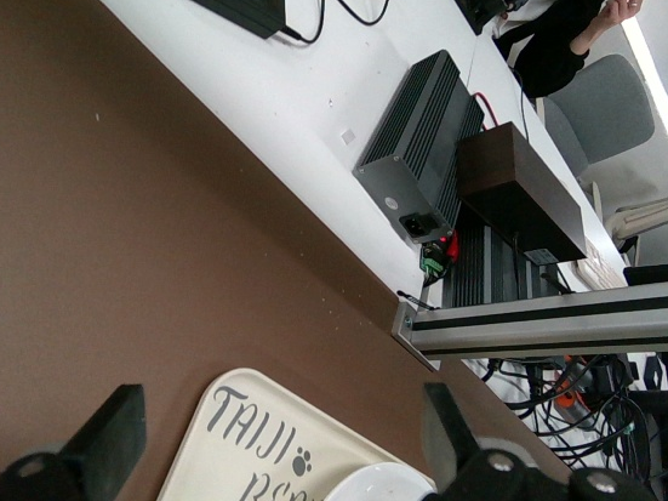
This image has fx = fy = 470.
Give the depth of the plate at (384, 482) relative to the camera. Round it. Reply in plain English.
I'd estimate 15 in.
left or right for the plate
Reply in plain English.
Right!
